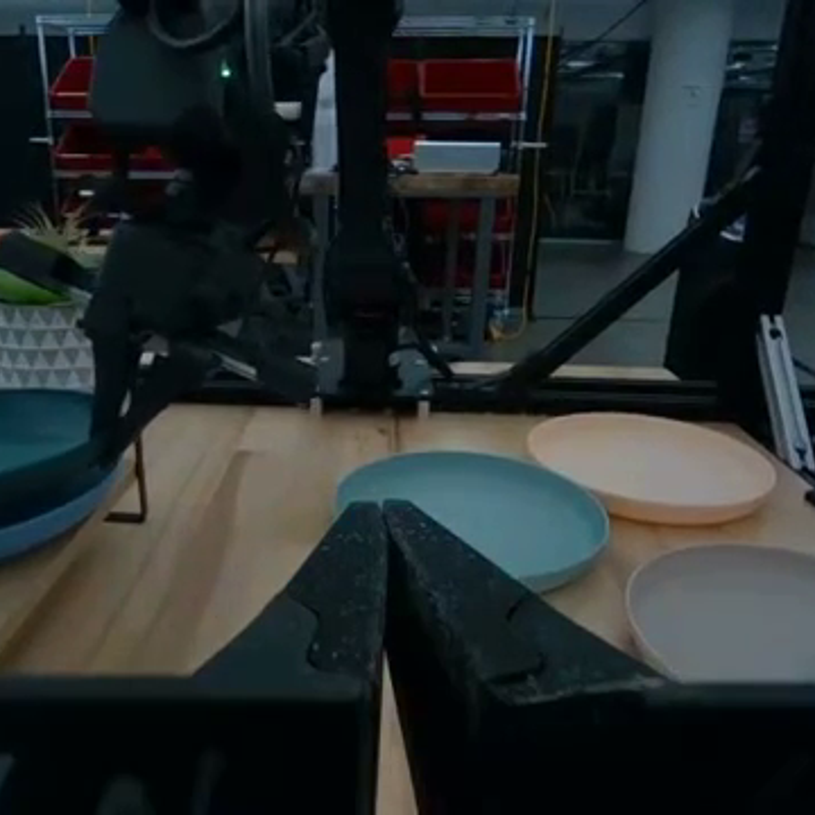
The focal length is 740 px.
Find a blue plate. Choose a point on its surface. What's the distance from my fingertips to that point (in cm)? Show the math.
Where the fingertips would meet: at (392, 543), depth ≈ 11.0 cm
Blue plate: at (517, 510), depth ≈ 54.2 cm
Forward = object depth − fingertip depth = 54.2 − 11.0 = 43.2 cm
Right of the fingertips ≈ 13.2 cm
Down from the fingertips ≈ 5.1 cm
Total distance = √(forward² + right² + down²) = √(43.2² + 13.2² + 5.1²) = 45.5 cm
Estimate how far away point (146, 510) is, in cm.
53.8
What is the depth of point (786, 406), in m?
0.67
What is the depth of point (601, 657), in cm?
6.3
